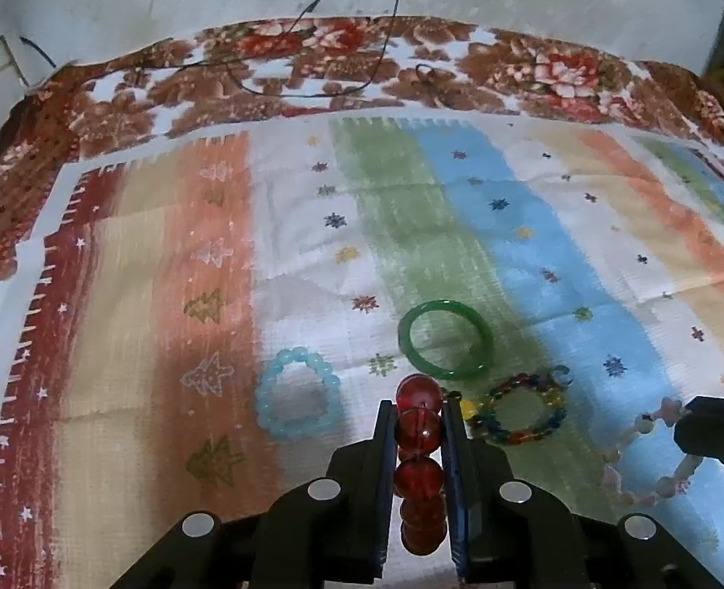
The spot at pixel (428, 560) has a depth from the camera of 20.4 centimetres.
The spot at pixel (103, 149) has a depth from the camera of 52.5 centimetres.
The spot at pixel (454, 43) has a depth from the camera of 77.2 centimetres.
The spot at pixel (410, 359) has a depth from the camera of 30.5 centimetres.
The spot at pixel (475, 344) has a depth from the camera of 31.7 centimetres.
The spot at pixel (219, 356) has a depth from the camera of 29.9 centimetres.
